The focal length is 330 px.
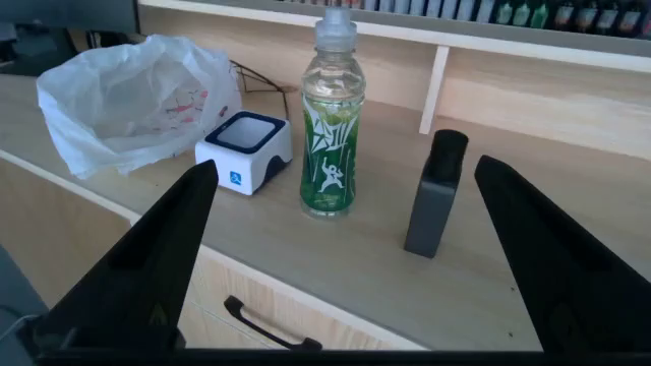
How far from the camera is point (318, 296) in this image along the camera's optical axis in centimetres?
33.7

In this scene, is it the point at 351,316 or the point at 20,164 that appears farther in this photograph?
the point at 20,164

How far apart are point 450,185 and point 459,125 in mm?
392

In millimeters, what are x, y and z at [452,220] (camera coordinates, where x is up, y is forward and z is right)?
(-47, 428, 165)

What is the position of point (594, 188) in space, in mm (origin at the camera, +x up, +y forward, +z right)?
(-7, 495, 405)

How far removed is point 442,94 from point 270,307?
0.525 meters

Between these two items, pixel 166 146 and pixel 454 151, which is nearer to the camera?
pixel 454 151

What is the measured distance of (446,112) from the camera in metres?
0.680

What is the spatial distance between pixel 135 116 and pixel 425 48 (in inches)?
21.98

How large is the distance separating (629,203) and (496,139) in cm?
21.0

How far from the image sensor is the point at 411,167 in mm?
529

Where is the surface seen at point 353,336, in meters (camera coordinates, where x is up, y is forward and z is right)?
(-0.151, 0.329, 0.029)

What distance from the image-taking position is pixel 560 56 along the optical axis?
48.8cm

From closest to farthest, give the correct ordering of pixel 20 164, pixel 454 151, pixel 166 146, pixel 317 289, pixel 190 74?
pixel 454 151 < pixel 317 289 < pixel 166 146 < pixel 20 164 < pixel 190 74

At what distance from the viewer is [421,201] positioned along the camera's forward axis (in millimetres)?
328

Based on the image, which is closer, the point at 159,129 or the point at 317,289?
the point at 317,289

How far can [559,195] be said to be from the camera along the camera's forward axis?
481 mm

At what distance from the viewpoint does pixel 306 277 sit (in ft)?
1.169

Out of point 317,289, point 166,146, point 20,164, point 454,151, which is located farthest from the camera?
point 20,164

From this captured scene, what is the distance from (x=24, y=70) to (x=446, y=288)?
1.131 m

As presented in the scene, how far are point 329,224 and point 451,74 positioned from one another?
1.370 feet

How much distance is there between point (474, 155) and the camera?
1.846 ft

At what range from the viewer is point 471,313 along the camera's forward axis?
32.5 centimetres
